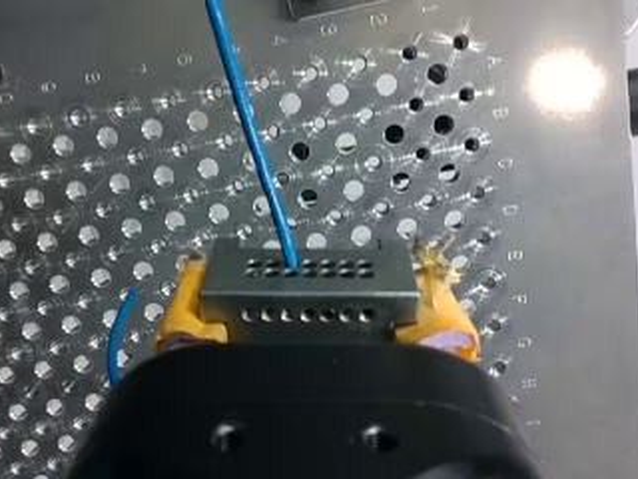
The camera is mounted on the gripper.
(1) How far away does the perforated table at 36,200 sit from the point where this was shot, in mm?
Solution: Looking through the camera, the perforated table at 36,200 is about 266 mm away.
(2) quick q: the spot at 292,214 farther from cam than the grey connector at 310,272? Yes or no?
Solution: Yes.
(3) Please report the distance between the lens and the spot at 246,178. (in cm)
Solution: Measured from the camera, the spot at 246,178 is 25.9 cm away.
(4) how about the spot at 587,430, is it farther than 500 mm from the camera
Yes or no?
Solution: No.
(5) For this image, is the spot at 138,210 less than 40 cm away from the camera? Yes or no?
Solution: Yes.
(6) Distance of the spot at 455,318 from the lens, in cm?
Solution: In camera coordinates, the spot at 455,318 has a depth of 12.0 cm.
